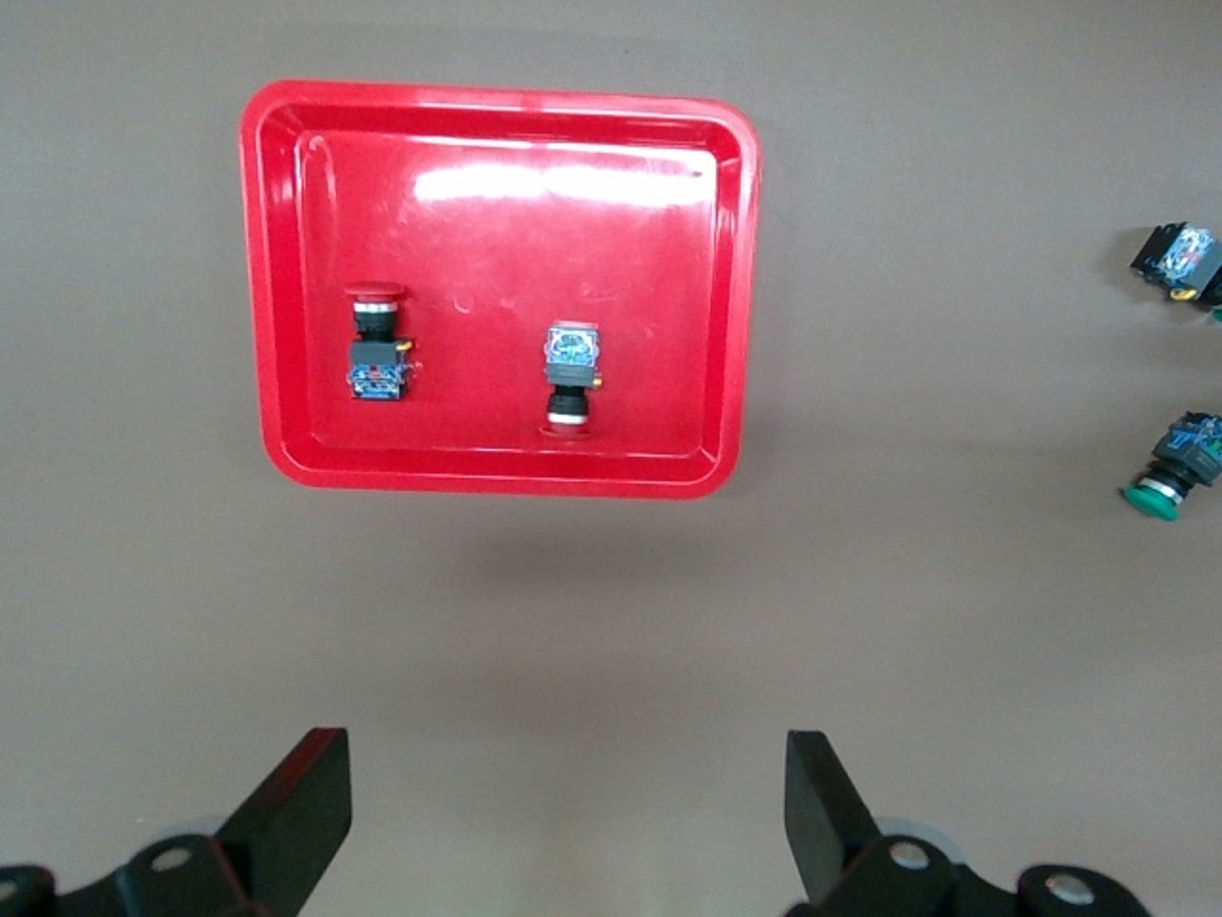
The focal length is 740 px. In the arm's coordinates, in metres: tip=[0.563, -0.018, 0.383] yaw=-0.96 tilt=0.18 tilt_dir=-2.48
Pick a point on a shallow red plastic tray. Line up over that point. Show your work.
Shallow red plastic tray: at (524, 211)
Where the gripper would land: (596, 408)
Gap right in the picture ≈ -0.047 m
Gap up in the picture ≈ 0.138 m
Picture right, in the arm's axes = (cos(yaw), sin(yaw)) = (cos(-0.96), sin(-0.96)) = (0.574, -0.819)
Picture up, in the arm's axes = (-sin(yaw), cos(yaw)) = (0.819, 0.574)
Move = gap right * picture right + gap up * picture up = -0.047 * (0.574, -0.819) + 0.138 * (0.819, 0.574) = (0.086, 0.118) m
Target = tip + move = (0.563, -0.018) + (0.086, 0.118) = (0.649, 0.100) m
Length of the move = sqrt(0.086^2 + 0.118^2) = 0.146 m
Lined up to begin with (within 0.02 m)? 0.146 >= 0.02, so no
